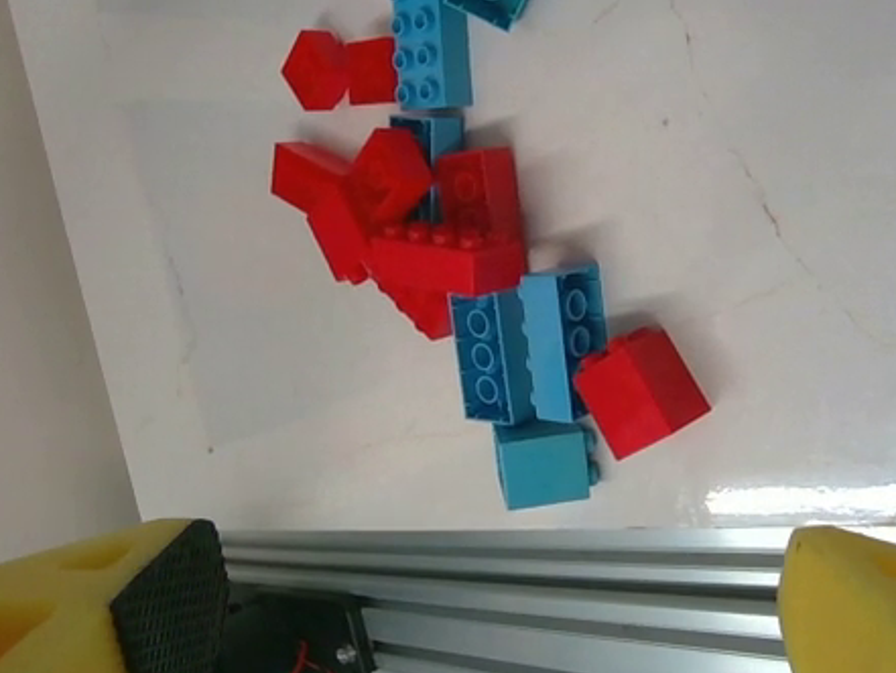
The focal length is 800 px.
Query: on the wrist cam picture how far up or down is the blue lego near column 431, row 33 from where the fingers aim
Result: 0.005 m up
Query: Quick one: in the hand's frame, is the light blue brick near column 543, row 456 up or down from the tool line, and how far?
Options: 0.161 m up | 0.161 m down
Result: 0.161 m down
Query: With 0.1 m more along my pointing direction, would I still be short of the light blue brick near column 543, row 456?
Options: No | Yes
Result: Yes
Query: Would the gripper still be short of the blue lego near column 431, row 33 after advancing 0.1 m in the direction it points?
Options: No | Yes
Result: Yes
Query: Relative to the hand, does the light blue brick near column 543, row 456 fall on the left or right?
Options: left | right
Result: right
